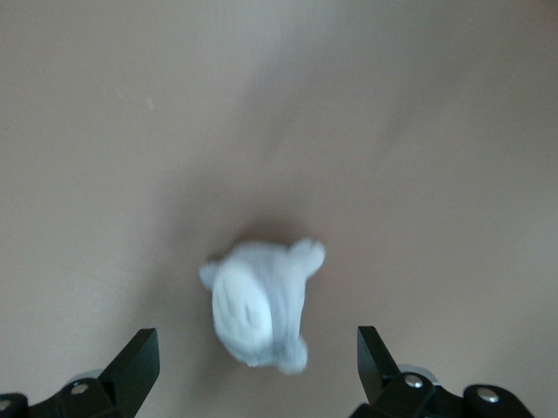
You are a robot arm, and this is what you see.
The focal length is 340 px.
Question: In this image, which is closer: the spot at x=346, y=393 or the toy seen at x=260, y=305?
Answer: Going with the toy seen at x=260, y=305.

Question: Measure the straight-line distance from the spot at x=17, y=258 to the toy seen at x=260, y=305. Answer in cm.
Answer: Just about 21.3 cm.

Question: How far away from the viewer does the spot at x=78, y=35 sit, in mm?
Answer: I'd say 243 mm.

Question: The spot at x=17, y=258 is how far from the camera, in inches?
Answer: Depth: 11.0 in.

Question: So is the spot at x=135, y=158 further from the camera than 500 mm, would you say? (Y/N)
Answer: N.

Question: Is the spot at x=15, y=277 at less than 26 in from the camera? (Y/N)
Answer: Y.

